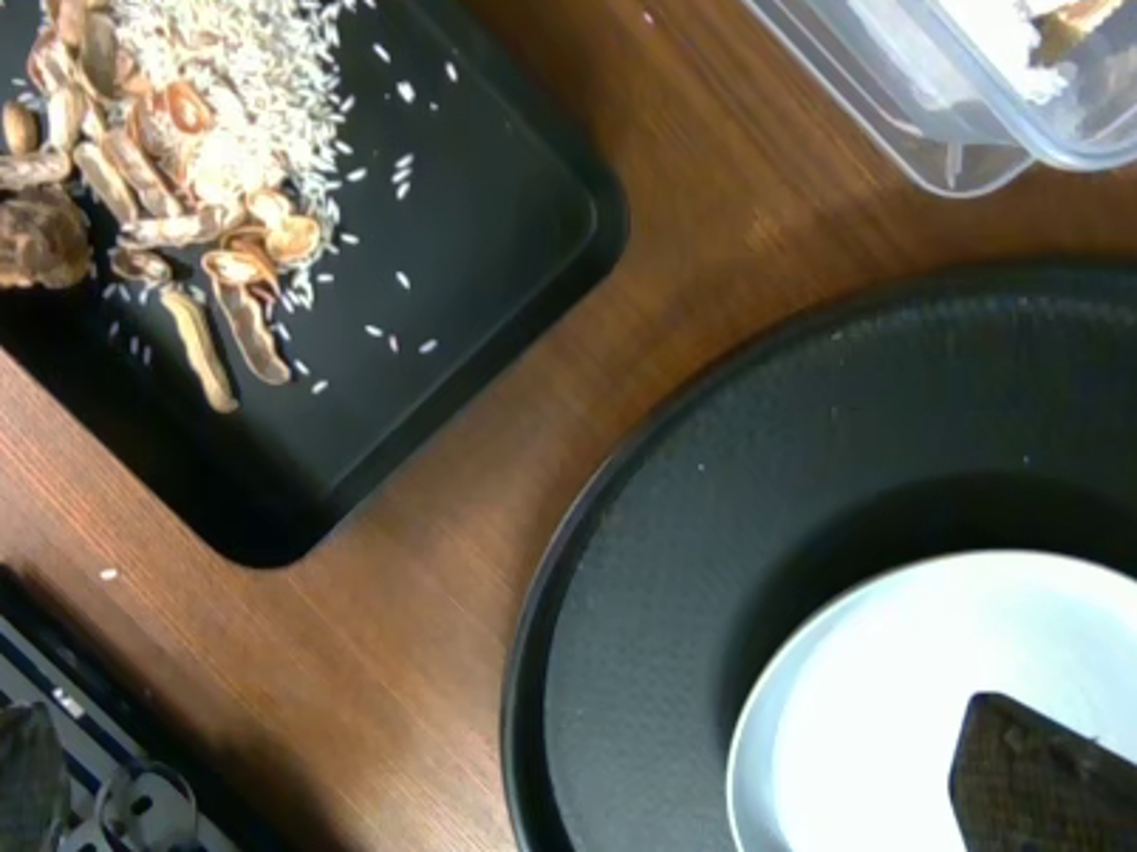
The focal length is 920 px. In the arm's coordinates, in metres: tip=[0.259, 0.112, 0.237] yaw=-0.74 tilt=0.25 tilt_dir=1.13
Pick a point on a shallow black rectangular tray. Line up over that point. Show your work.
Shallow black rectangular tray: at (504, 233)
Where the gripper would land: (569, 371)
Offset right in the picture ≈ -0.023 m
Offset up in the picture ≈ 0.048 m
Picture right, in the arm's axes = (cos(yaw), sin(yaw)) = (cos(-0.74), sin(-0.74)) = (0.738, -0.674)
Picture up, in the arm's axes = (-sin(yaw), cos(yaw)) = (0.674, 0.738)
Move = offset right * picture right + offset up * picture up = -0.023 * (0.738, -0.674) + 0.048 * (0.674, 0.738) = (0.015, 0.051) m
Goal = tip + move = (0.259, 0.112) + (0.015, 0.051) = (0.274, 0.163) m
Length of the move = sqrt(0.015^2 + 0.051^2) = 0.053 m
Lined up to begin with (within 0.02 m)? 0.053 >= 0.02, so no
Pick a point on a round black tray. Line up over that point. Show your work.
Round black tray: at (1110, 417)
Where the gripper would land: (569, 371)
Offset right in the picture ≈ 0.191 m
Offset up in the picture ≈ -0.013 m
Picture right, in the arm's axes = (cos(yaw), sin(yaw)) = (cos(-0.74), sin(-0.74)) = (0.738, -0.674)
Picture up, in the arm's axes = (-sin(yaw), cos(yaw)) = (0.674, 0.738)
Move = offset right * picture right + offset up * picture up = 0.191 * (0.738, -0.674) + (-0.013) * (0.674, 0.738) = (0.132, -0.138) m
Goal = tip + move = (0.259, 0.112) + (0.132, -0.138) = (0.391, -0.026) m
Length of the move = sqrt(0.132^2 + (-0.138)^2) = 0.191 m
Lined up to begin with (within 0.02 m)? 0.191 >= 0.02, so no
